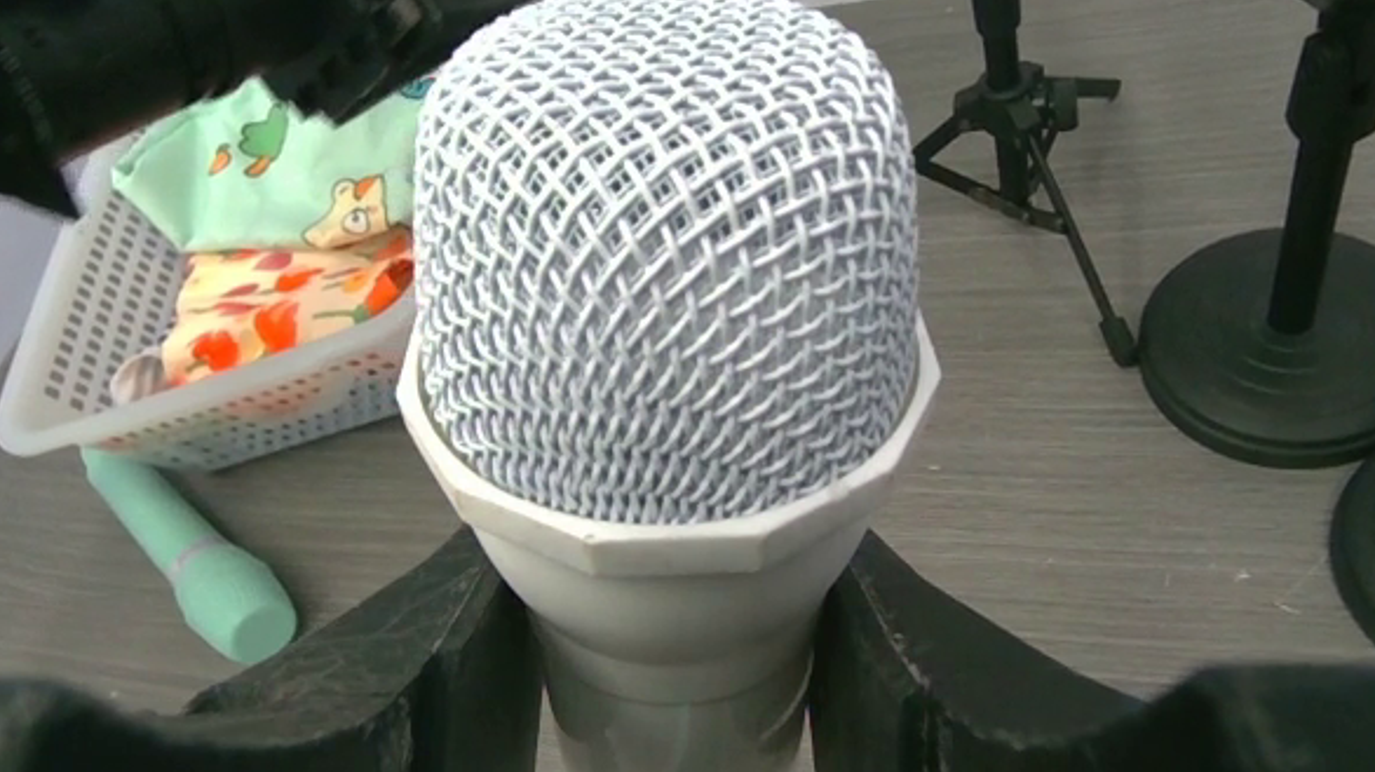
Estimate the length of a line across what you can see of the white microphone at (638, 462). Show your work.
True size ≈ 4.0 cm
Edge pixels: (419, 447), (890, 481)
Size in the image = sqrt((890 - 419)^2 + (481 - 447)^2) = 472 px
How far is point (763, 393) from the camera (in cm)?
7.9
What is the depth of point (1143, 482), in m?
0.41
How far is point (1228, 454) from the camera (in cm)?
40.2
